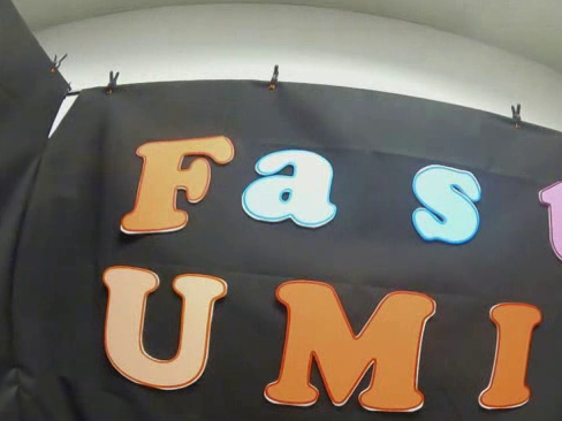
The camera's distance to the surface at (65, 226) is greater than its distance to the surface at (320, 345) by 21 centimeters.
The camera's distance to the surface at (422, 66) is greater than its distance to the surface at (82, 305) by 83 centimeters.
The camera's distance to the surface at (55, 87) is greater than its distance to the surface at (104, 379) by 43 centimeters.
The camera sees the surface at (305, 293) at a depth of 78 centimeters.
